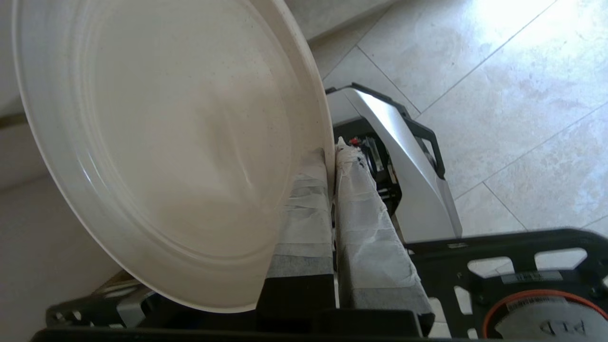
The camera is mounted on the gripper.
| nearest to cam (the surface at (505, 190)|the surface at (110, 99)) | The surface at (110, 99) |
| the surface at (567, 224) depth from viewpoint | 106.0cm |
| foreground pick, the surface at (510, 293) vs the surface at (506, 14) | The surface at (510, 293) |
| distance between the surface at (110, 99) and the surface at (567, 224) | 137.6cm |
